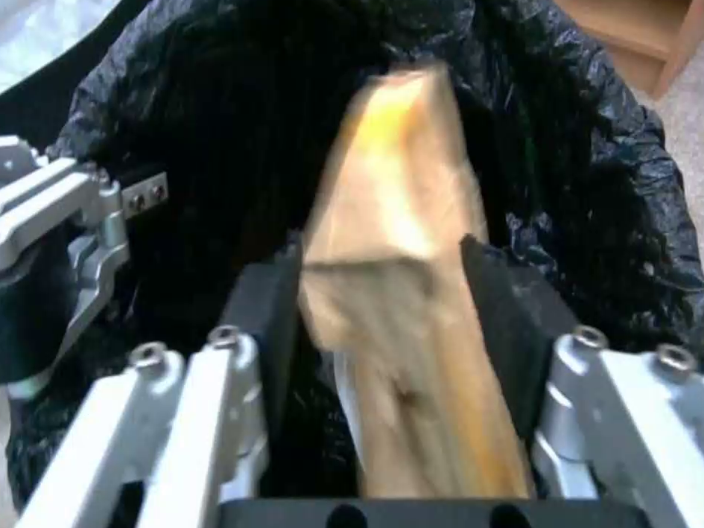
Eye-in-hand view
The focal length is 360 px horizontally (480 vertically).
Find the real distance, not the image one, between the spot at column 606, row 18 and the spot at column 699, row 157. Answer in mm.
279

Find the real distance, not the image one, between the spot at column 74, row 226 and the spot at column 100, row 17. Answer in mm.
371

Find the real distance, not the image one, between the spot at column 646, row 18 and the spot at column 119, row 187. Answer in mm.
930

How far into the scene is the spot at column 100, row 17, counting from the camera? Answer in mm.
401

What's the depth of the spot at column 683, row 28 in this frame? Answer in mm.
633

